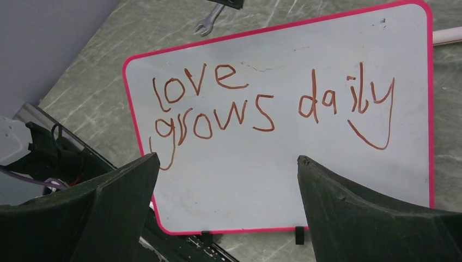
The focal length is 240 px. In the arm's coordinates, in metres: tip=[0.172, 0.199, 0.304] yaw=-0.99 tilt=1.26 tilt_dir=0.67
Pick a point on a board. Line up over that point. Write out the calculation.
Board: pixel (311, 87)
Spot straight below the gripper: (273, 197)
Gap right in the image ≈ 0.069 m
Gap up in the image ≈ 0.133 m
Image right, in the arm's axes = (cos(yaw), sin(yaw)) = (cos(-0.99), sin(-0.99)) = (0.549, -0.836)
Image up, in the arm's axes = (-sin(yaw), cos(yaw)) = (0.836, 0.549)
Move = gap right · image right + gap up · image up = 0.069 · (0.549, -0.836) + 0.133 · (0.836, 0.549) = (0.149, 0.015) m
New position = tip + move = (0.172, 0.199) + (0.149, 0.015) = (0.321, 0.214) m
Distance to move = √(0.149² + 0.015²) = 0.150 m
Lined up to begin with (within 0.02 m)? 0.150 ≥ 0.02, so no
